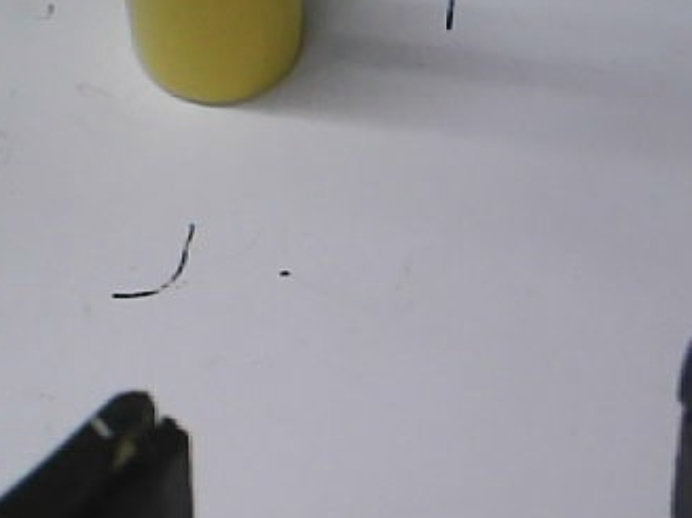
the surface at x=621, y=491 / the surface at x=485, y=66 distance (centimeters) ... 17.0
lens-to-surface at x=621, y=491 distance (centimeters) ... 33.2
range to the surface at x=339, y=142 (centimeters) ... 38.6
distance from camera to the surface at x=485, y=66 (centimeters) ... 40.7
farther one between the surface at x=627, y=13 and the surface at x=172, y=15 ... surface at x=627, y=13
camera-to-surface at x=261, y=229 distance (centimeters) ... 36.7
